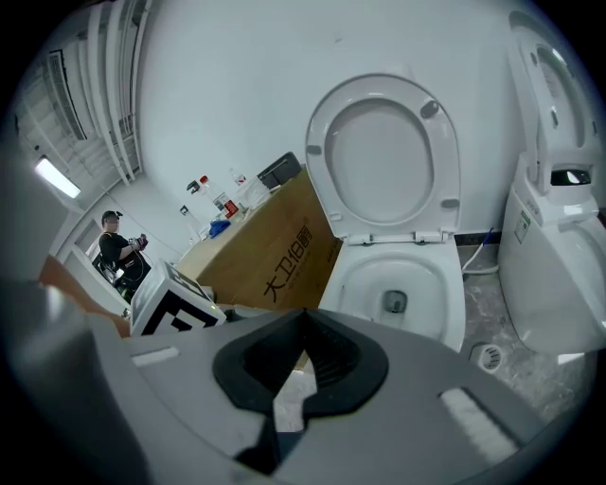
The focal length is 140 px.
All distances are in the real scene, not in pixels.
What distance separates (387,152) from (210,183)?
588 millimetres

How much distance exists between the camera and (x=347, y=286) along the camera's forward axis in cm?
43.5

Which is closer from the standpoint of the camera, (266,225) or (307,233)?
(266,225)

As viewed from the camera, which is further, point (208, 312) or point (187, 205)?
point (187, 205)

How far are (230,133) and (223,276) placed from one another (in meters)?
0.854

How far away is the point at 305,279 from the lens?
0.614m

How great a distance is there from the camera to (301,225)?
0.616 m

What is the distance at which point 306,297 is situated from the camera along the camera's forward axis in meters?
0.613

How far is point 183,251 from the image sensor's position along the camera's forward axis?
97.76 inches

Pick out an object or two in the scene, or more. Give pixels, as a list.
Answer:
- person [118, 247]
- bowl [445, 285]

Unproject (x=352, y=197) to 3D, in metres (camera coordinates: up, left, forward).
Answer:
(0.115, -0.127, 0.366)

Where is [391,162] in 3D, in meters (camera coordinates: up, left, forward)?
(0.172, -0.190, 0.265)

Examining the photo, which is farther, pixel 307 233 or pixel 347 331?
pixel 307 233

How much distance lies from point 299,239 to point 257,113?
0.668 m

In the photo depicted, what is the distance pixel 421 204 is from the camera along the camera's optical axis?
0.275 meters

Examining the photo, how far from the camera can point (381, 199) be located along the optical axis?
331 mm

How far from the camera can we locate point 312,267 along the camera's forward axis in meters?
0.660

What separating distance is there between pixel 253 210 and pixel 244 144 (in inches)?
21.23
